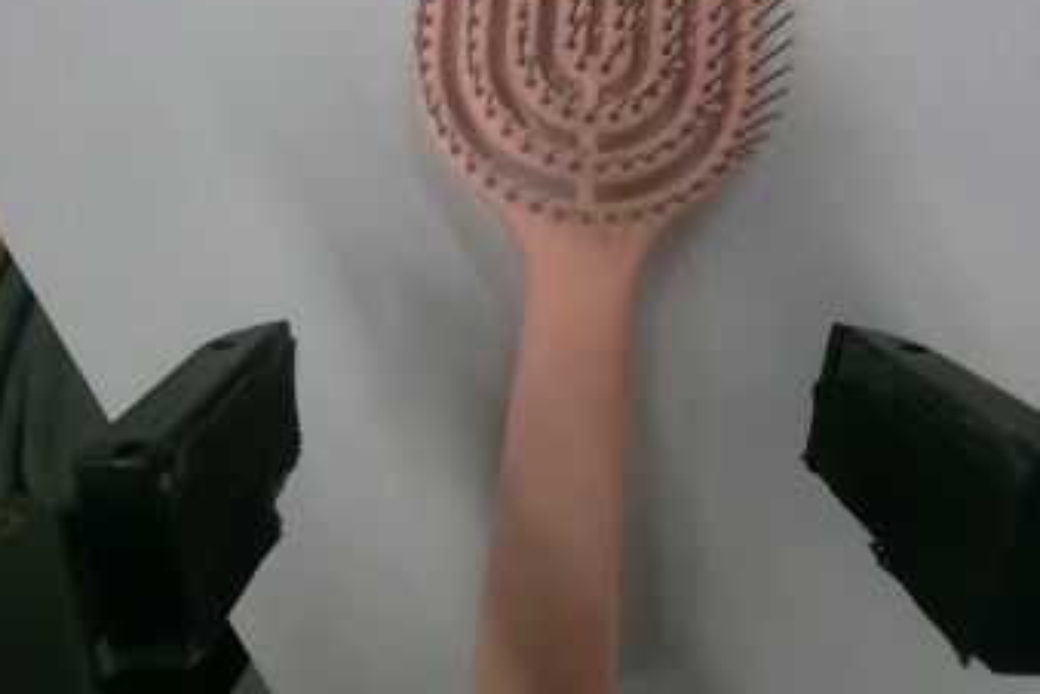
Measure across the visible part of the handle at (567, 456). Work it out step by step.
Actual span ~ 2.4 cm
Edges: (503, 452), (625, 460)
Apparent span = sqrt((625 - 503)**2 + (460 - 452)**2) = 122 px
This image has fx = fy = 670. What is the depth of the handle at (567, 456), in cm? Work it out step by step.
Depth = focal length * actual span / apparent span = 670 * 2.4 / 122 = 13.2 cm
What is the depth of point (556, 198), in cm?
12.9
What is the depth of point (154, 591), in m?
0.066
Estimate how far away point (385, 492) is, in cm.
15.1
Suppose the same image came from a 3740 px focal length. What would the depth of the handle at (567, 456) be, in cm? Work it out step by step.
Depth = focal length * actual span / apparent span = 3740 * 2.4 / 122 = 73.6 cm
